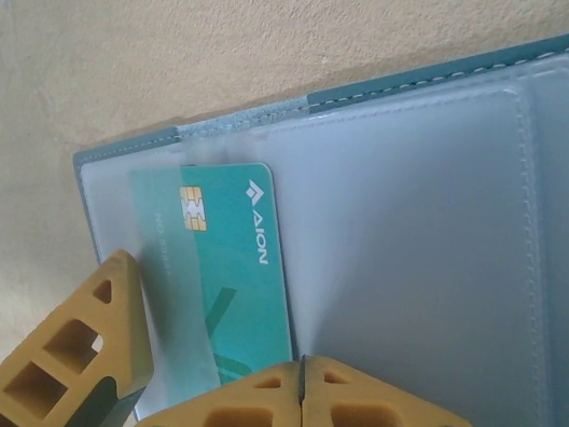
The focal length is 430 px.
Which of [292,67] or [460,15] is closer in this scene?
[460,15]

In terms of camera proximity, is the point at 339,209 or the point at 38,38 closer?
the point at 339,209

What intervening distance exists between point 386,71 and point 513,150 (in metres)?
0.028

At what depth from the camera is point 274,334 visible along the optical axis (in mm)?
103

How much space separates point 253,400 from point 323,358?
0.021m

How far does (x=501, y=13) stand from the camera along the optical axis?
6.5cm

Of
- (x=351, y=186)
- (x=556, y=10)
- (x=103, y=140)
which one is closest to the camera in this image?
(x=556, y=10)

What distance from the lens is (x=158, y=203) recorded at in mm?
121

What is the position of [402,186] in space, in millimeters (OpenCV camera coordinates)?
(21, -5, 75)

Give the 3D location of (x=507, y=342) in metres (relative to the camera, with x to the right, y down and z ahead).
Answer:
(0.038, 0.022, 0.071)

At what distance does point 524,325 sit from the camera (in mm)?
68

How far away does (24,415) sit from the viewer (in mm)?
89

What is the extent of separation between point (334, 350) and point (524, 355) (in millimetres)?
39

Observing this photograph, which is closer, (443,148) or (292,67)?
(443,148)

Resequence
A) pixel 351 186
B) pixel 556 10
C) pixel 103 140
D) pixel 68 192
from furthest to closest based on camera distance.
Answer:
pixel 68 192, pixel 103 140, pixel 351 186, pixel 556 10

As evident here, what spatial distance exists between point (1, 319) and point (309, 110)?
0.249 metres

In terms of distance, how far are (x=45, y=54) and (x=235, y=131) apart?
0.093 m

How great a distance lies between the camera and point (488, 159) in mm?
66

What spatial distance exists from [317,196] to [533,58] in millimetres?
44

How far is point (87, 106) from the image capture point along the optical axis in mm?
141

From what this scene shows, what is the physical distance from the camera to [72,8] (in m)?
0.133

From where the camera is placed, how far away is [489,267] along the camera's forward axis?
0.070 metres

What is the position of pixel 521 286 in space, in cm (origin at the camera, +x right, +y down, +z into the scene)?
(3.9, 1.2, 6.7)
